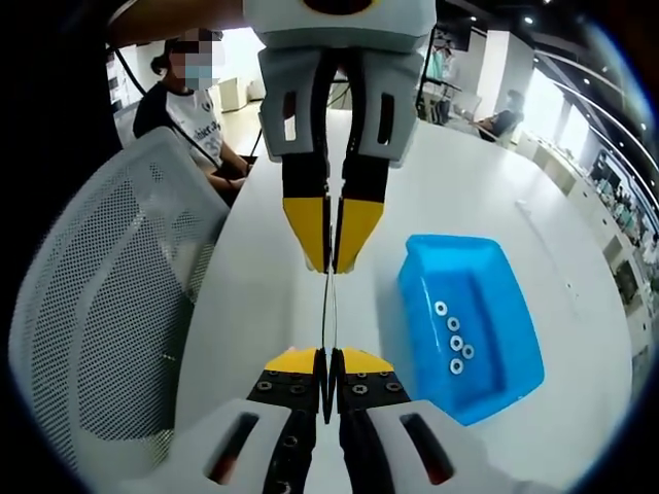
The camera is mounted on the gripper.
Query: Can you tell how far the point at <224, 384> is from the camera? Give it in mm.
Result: 143
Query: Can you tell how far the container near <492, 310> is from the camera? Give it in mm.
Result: 187
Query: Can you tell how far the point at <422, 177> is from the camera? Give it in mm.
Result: 364
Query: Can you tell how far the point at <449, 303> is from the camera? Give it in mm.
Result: 202
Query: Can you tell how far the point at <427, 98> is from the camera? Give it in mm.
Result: 1639
